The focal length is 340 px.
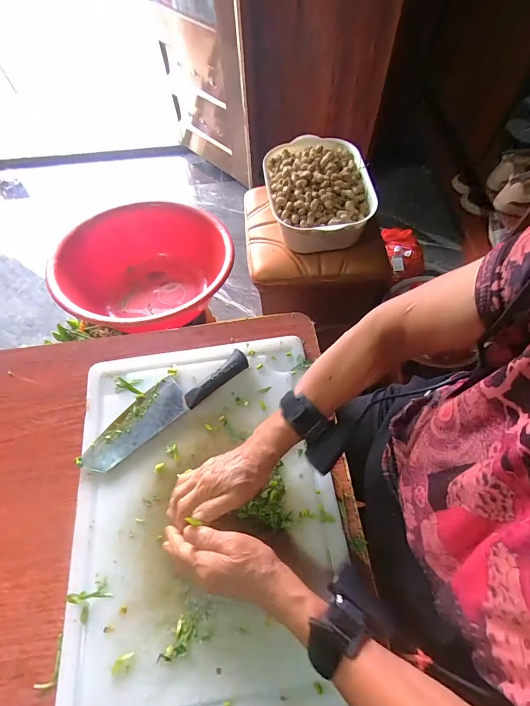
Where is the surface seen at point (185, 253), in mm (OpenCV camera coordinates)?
(-201, -250, 860)

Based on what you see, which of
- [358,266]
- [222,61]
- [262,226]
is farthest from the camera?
[222,61]

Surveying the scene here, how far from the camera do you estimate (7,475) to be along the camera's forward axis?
1.609ft

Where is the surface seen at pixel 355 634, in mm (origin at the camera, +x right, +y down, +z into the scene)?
(82, 256, 312)

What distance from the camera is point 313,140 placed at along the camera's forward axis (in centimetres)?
108.3

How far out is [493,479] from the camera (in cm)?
25.4

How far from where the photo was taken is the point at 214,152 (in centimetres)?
206.5

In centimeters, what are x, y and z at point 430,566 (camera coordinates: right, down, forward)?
(16.1, 20.8, 33.4)

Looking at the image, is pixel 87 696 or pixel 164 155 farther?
pixel 164 155

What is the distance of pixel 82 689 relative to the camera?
1.227 feet

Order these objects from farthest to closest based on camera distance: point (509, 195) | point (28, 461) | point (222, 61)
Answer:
1. point (222, 61)
2. point (509, 195)
3. point (28, 461)

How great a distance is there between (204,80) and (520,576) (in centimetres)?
216.1

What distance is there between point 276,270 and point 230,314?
427 mm

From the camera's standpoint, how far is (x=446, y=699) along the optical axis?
0.934 ft

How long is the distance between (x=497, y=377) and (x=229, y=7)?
1.449 m

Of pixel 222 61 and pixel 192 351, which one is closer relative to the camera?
pixel 192 351

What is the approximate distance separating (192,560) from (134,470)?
0.539 ft

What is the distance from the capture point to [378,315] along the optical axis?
384 mm

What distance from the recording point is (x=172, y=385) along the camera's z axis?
0.525 m

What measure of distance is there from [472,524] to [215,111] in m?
2.090

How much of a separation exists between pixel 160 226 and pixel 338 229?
43.2 centimetres

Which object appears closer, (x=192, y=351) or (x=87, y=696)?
(x=87, y=696)

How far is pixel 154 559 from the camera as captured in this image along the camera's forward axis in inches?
16.74
